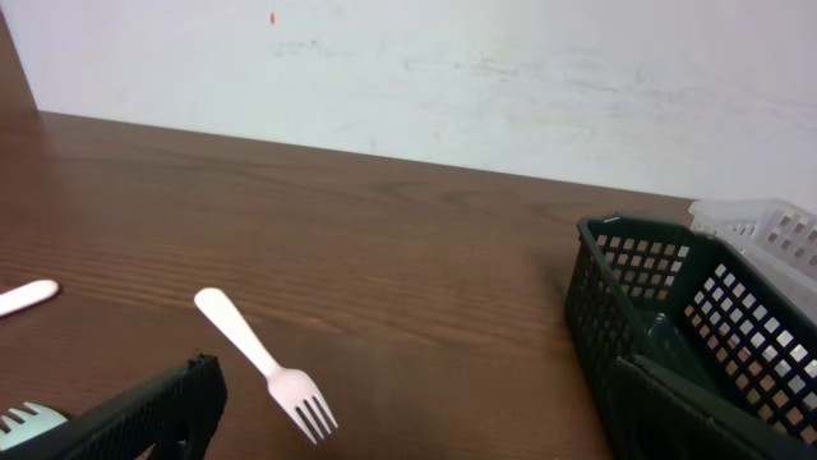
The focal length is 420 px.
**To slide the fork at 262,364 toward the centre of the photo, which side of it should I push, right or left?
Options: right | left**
left

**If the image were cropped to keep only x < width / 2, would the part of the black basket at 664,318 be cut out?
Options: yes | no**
yes

